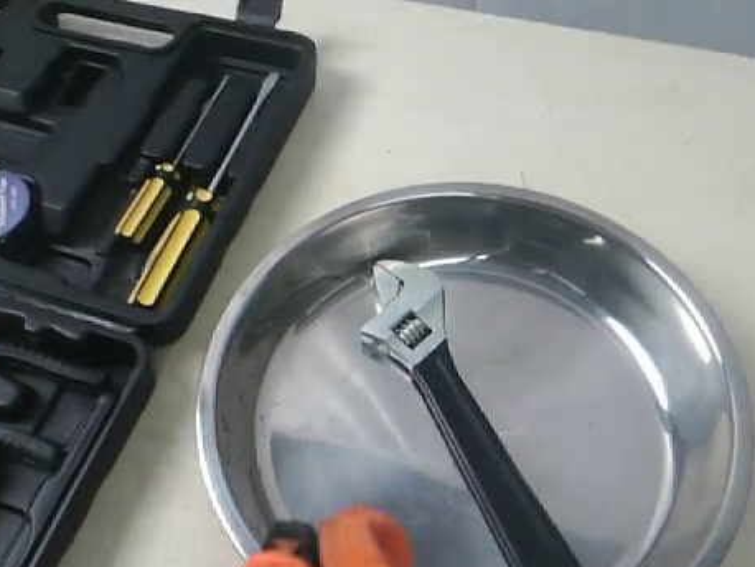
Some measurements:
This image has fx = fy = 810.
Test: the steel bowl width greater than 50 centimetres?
Nope.

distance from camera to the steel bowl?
39.2 centimetres.

